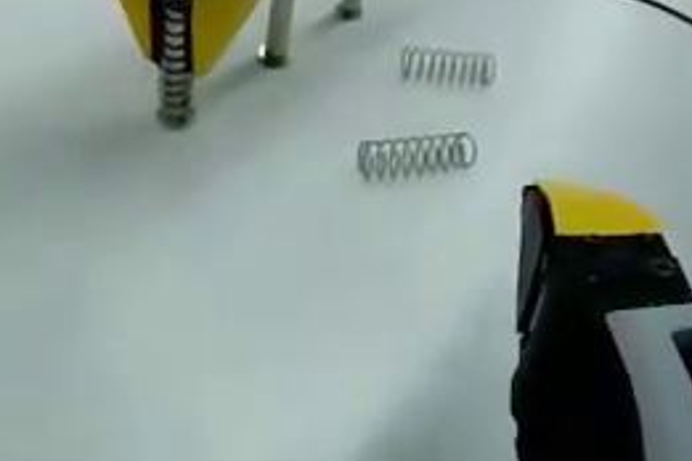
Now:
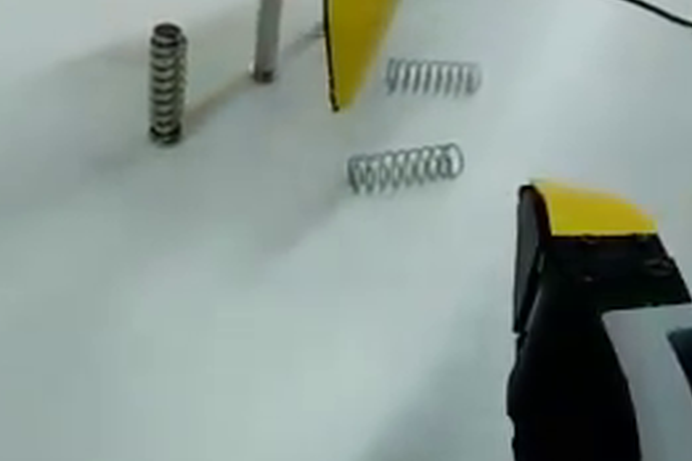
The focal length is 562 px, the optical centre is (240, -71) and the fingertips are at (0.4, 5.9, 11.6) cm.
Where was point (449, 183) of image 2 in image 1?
[461, 172]
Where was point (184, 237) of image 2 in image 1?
[188, 222]
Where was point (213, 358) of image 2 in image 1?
[212, 348]
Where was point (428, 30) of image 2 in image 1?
[444, 21]
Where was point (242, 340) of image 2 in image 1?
[243, 329]
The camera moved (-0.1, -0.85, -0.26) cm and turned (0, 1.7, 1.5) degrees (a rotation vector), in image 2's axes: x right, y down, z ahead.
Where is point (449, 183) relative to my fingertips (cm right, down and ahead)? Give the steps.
In image 1: (461, 172)
Lens distortion: too large to triangulate
Depth by eye ≈ 22.0 cm
Right of the camera ≈ 9.3 cm
Down from the camera ≈ 11.3 cm
Offset = (right, down, depth) - fingertips = (9.3, 11.3, 22.0) - (0.4, 5.9, 11.6) = (8.9, 5.4, 10.4) cm
Between the fingers? no
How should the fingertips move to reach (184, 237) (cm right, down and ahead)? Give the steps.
In image 1: (188, 222)
Lens distortion: too large to triangulate
Depth by eye ≈ 19.0 cm
Right of the camera ≈ -2.1 cm
Down from the camera ≈ 11.7 cm
Offset = (right, down, depth) - fingertips = (-2.1, 11.7, 19.0) - (0.4, 5.9, 11.6) = (-2.5, 5.8, 7.4) cm
Between the fingers? no
